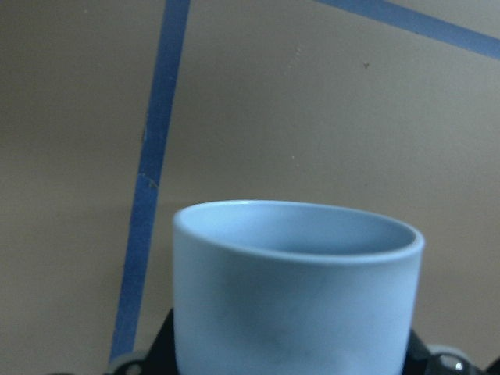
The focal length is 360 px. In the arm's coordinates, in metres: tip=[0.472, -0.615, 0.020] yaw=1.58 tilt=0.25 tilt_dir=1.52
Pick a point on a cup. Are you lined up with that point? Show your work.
Cup: at (291, 288)
Going straight down, the gripper lands at: (264, 298)
Gap right in the picture ~ -0.013 m (measured parallel to the ground, though from here the point appears right of the landing spot)
Gap up in the picture ~ 0.035 m
Picture right, in the arm's axes = (cos(yaw), sin(yaw)) = (cos(1.58), sin(1.58)) = (-0.009, 1.000)
Picture up, in the arm's axes = (-sin(yaw), cos(yaw)) = (-1.000, -0.009)
Move = gap right * picture right + gap up * picture up = -0.013 * (-0.009, 1.000) + 0.035 * (-1.000, -0.009) = (-0.035, -0.013) m
Target = tip + move = (0.472, -0.615) + (-0.035, -0.013) = (0.437, -0.628) m
Distance to move = sqrt((-0.035)**2 + (-0.013)**2) = 0.037 m
Lined up (within 0.02 m)? 0.037 >= 0.02, so no
